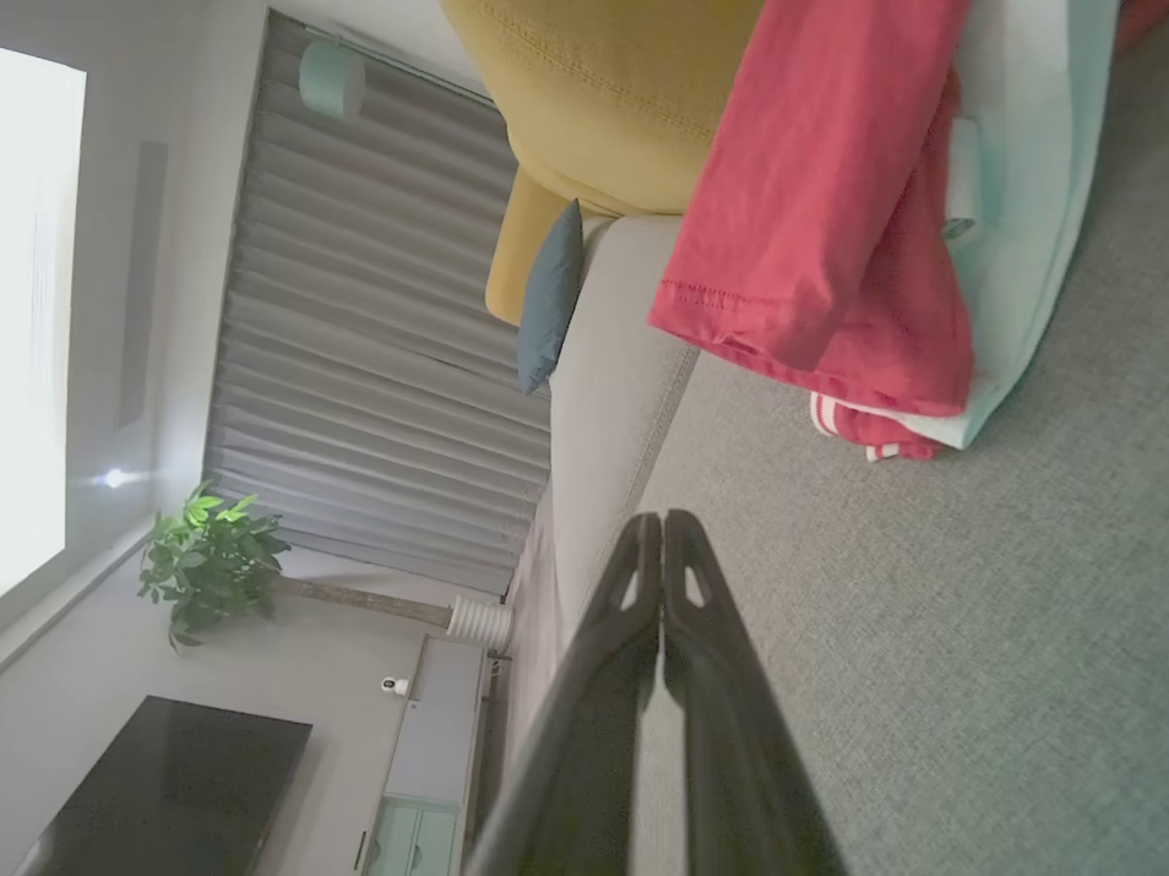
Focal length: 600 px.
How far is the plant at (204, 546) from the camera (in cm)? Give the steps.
Physical size ~ 66.8 cm
Edge pixels: (186, 501), (232, 615)
Size in the image = sqrt((232 - 186)**2 + (615 - 501)**2) = 123 px
Distance = focal length * physical size / size in the image = 600 * 66.8 / 123 = 325.9 cm
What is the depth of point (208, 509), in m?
3.272
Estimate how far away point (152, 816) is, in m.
2.178
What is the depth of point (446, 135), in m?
3.266
